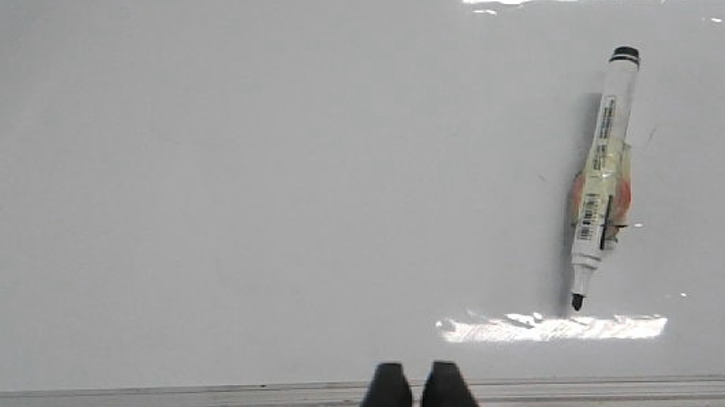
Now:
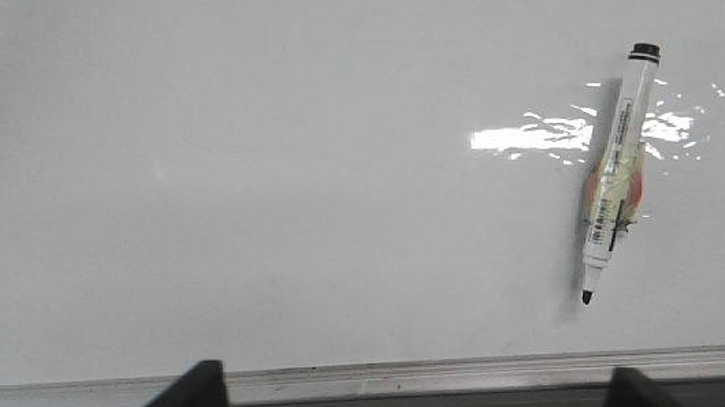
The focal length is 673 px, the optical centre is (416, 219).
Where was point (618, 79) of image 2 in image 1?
[600, 91]
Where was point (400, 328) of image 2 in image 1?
[366, 341]
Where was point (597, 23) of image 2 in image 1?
[576, 44]
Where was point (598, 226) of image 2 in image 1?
[586, 221]
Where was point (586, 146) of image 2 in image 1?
[569, 156]
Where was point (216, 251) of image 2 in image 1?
[168, 247]
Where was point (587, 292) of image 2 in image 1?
[578, 297]
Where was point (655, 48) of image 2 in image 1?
[635, 52]
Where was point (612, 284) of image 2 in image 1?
[603, 298]
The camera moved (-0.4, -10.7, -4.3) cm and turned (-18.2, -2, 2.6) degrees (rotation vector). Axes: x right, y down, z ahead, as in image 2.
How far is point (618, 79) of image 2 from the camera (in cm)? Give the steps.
Match in image 1: (600, 91)
Lens distortion: small
Corrected for the turn = (600, 91) rotated by (18.2, 2, -2.6) degrees = (639, -167)
Disparity in y = -167 - 79 = -246 px
Pixels from centre = -167 - 219 = -386 px
Depth = (focal length * move down - pixels from centre * move ahead) / disparity = (673 * (-10.7) - (-386) * (-4.3)) / (-246) = (-7201.1 - 1659.8) / (-246) = -8860.9 / (-246) = 36.0 cm
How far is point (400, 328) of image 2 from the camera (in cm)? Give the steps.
Match in image 1: (366, 341)
Lens distortion: small
Corrected for the turn = (366, 341) rotated by (18.2, 2, -2.6) degrees = (391, 127)
Disparity in y = 127 - 328 = -201 px
Pixels from centre = 127 - 219 = -92 px
Depth = (focal length * move down - pixels from centre * move ahead) / disparity = (673 * (-10.7) - (-92) * (-4.3)) / (-201) = (-7201.1 - 395.6) / (-201) = -7596.7 / (-201) = 37.8 cm
